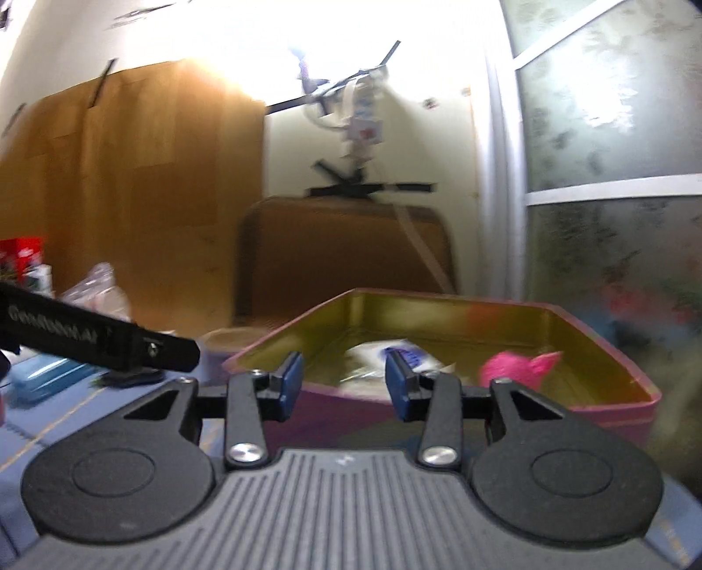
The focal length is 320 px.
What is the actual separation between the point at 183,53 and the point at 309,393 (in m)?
0.67

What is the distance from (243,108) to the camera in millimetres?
504

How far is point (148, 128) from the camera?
488 millimetres

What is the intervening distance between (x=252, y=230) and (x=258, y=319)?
14.5 centimetres

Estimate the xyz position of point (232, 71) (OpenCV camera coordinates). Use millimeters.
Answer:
(-202, -387, 491)

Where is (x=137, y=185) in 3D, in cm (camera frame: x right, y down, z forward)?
(-37.8, -17.7, 50.3)

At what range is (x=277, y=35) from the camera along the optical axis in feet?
1.62

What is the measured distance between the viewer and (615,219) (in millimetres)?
301

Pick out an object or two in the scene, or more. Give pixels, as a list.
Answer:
- pink tin box (614, 405)

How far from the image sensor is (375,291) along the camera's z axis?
1.514 feet

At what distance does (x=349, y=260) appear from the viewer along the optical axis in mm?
512

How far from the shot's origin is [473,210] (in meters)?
0.58

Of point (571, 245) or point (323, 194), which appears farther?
point (323, 194)

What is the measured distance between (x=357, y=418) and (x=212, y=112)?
55.7 centimetres

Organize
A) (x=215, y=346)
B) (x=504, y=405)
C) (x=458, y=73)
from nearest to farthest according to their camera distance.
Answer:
1. (x=504, y=405)
2. (x=215, y=346)
3. (x=458, y=73)

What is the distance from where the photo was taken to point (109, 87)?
46.1 cm

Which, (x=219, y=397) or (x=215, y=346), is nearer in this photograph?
(x=219, y=397)

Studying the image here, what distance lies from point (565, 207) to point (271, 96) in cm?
52.3
